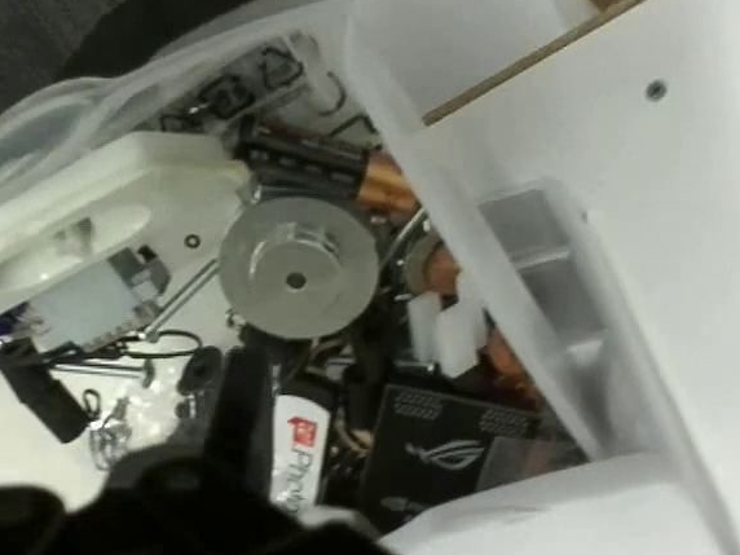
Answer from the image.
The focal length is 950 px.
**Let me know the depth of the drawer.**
approx. 22.5 centimeters

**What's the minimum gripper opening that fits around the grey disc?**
approx. 4.2 centimeters

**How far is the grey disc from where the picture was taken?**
approx. 25.1 centimeters

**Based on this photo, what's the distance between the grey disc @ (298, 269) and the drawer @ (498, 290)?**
approx. 5.6 centimeters

